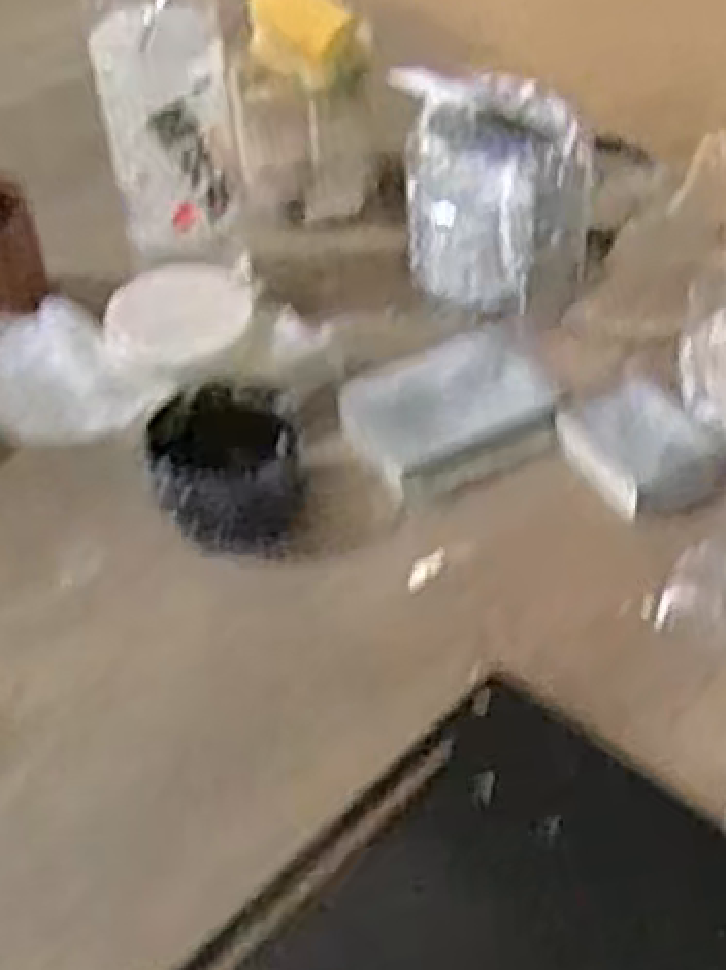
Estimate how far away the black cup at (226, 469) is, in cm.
62.4
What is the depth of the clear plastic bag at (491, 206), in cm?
74.2
